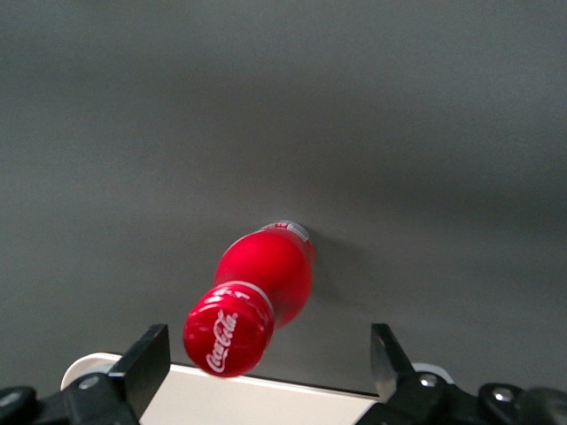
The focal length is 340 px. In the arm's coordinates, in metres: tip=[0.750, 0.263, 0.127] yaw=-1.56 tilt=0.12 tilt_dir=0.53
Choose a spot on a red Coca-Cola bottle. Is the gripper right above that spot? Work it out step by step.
Red Coca-Cola bottle: at (266, 292)
Where the gripper would land: (266, 330)
Offset right in the picture ≈ 0.004 m
Offset up in the picture ≈ 0.024 m
Picture right, in the arm's axes = (cos(yaw), sin(yaw)) = (cos(-1.56), sin(-1.56)) = (0.011, -1.000)
Picture up, in the arm's axes = (-sin(yaw), cos(yaw)) = (1.000, 0.011)
Move = offset right · picture right + offset up · picture up = 0.004 · (0.011, -1.000) + 0.024 · (1.000, 0.011) = (0.024, -0.004) m
Target = tip + move = (0.750, 0.263) + (0.024, -0.004) = (0.774, 0.259) m
Distance to move = √(0.024² + (-0.004)²) = 0.024 m
Lined up (within 0.02 m)? 0.024 ≥ 0.02, so no
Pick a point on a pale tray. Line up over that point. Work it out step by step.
Pale tray: at (266, 398)
Where the gripper would land: (266, 330)
Offset right in the picture ≈ -0.021 m
Offset up in the picture ≈ -0.113 m
Picture right, in the arm's axes = (cos(yaw), sin(yaw)) = (cos(-1.56), sin(-1.56)) = (0.011, -1.000)
Picture up, in the arm's axes = (-sin(yaw), cos(yaw)) = (1.000, 0.011)
Move = offset right · picture right + offset up · picture up = -0.021 · (0.011, -1.000) + (-0.113) · (1.000, 0.011) = (-0.113, 0.020) m
Target = tip + move = (0.750, 0.263) + (-0.113, 0.020) = (0.637, 0.283) m
Distance to move = √((-0.113)² + 0.020²) = 0.115 m
Lined up before moving (within 0.02 m)? 0.115 ≥ 0.02, so no
